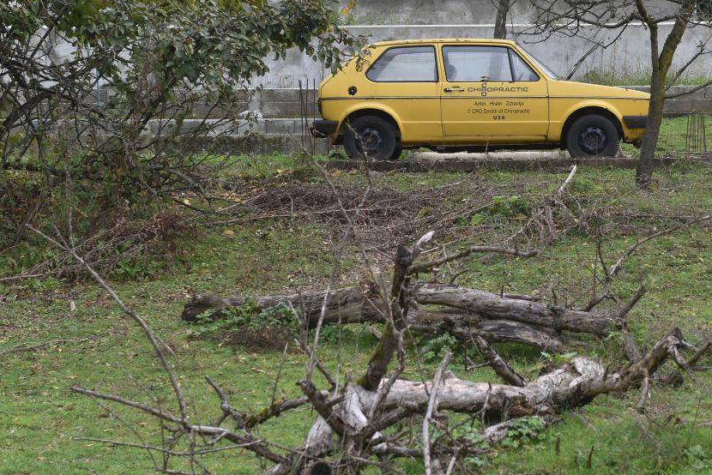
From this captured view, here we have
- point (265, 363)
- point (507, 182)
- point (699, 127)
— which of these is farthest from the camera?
point (699, 127)

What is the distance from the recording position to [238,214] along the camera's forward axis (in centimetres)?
1395

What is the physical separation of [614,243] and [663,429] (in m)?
5.63

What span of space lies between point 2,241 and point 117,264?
1.20 metres

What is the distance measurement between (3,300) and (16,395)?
8.89 feet

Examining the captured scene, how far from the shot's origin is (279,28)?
1377 cm

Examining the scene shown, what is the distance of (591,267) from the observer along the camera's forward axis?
1039 centimetres

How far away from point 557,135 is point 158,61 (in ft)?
19.7

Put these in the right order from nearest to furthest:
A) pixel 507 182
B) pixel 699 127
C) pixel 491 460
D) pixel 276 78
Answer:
pixel 491 460 < pixel 507 182 < pixel 699 127 < pixel 276 78

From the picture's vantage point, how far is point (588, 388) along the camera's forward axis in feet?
24.3

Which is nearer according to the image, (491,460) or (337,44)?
(491,460)

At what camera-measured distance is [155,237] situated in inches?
498

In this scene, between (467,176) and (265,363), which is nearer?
(265,363)

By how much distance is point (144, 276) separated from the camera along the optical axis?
12.3 m

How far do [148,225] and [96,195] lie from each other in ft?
1.96

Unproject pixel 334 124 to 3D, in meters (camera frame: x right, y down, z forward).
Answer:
(-0.26, -1.39, 17.12)

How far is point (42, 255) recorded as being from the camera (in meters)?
12.7

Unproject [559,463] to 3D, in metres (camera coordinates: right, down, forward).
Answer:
(1.00, 1.11, 6.81)

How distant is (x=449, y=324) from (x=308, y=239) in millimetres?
4289

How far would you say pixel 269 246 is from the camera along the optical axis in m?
13.0

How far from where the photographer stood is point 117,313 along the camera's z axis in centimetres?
1136

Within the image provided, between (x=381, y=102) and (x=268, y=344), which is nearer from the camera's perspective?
(x=268, y=344)

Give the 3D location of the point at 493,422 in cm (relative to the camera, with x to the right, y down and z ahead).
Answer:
(72, 96, 727)
